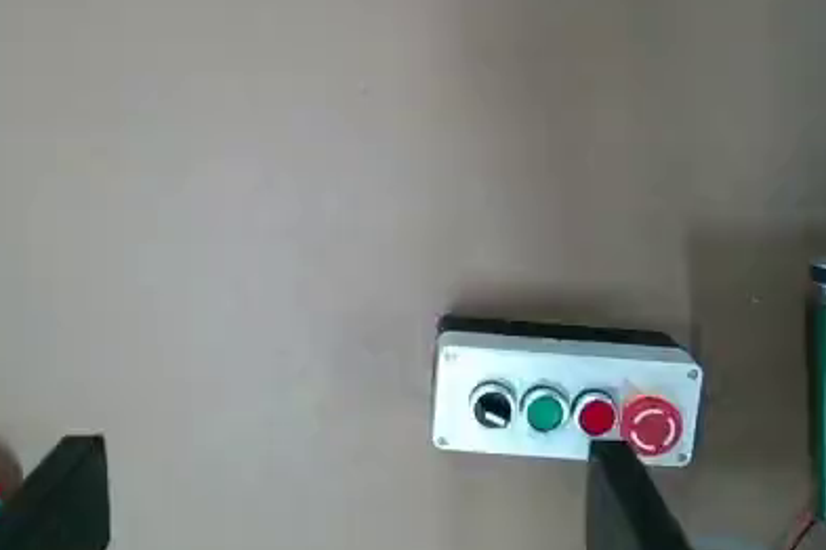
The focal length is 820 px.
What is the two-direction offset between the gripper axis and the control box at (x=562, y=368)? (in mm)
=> right 109 mm, then down 112 mm
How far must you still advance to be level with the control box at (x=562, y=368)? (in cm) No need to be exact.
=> about 36 cm
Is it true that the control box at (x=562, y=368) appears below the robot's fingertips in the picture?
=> no
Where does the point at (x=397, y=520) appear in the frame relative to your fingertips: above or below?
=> below
